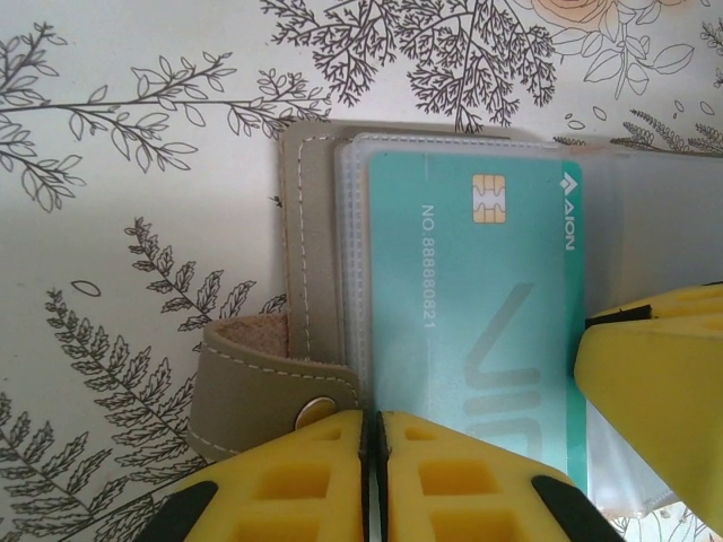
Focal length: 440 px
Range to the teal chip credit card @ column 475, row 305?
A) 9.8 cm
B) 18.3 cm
A
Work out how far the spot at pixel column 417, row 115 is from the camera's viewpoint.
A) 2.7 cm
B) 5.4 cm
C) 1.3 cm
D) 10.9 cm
D
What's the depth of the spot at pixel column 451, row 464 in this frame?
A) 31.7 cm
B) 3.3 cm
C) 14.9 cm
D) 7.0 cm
D
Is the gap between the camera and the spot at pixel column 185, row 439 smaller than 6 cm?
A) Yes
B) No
B
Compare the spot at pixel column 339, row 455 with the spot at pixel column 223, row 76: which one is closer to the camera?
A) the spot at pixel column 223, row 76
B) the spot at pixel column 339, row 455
B
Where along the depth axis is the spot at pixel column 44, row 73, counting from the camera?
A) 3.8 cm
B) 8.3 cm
B
